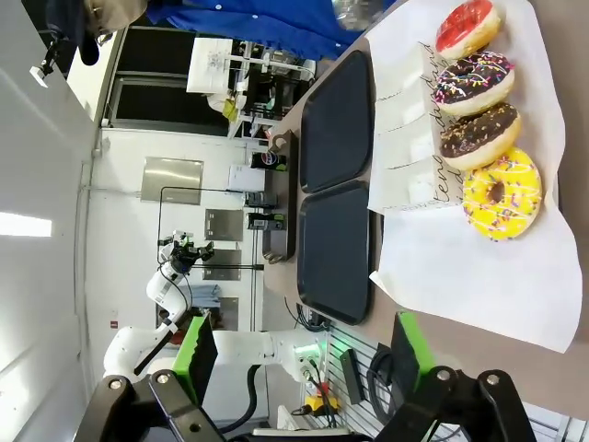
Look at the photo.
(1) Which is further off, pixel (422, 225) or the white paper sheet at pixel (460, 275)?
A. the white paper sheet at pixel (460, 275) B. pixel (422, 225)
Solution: B
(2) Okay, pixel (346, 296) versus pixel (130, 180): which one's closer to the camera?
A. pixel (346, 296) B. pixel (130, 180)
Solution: A
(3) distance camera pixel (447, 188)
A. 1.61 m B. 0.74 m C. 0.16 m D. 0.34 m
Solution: D
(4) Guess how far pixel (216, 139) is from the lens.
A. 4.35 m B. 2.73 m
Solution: A
